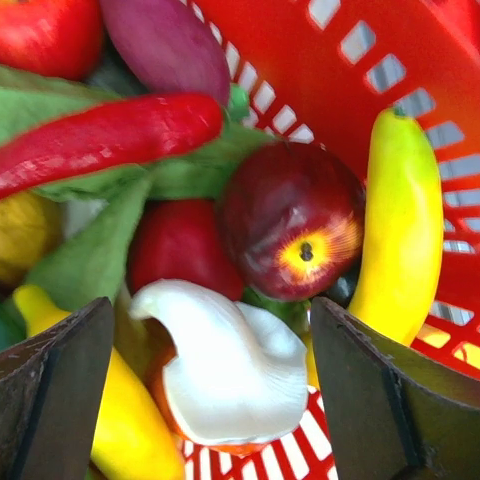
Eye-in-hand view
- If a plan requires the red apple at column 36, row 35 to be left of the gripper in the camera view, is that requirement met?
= yes
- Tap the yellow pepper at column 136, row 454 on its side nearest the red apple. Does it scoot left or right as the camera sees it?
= right
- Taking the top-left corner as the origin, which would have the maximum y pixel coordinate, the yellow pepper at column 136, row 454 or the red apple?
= the yellow pepper
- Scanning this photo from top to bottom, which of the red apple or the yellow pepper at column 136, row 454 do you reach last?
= the yellow pepper
